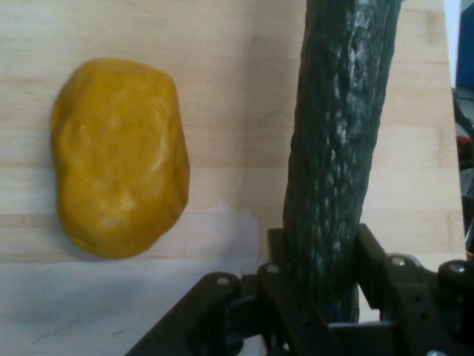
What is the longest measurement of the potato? 9 cm.
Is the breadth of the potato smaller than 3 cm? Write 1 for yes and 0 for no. 0
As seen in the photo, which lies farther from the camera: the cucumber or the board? The board.
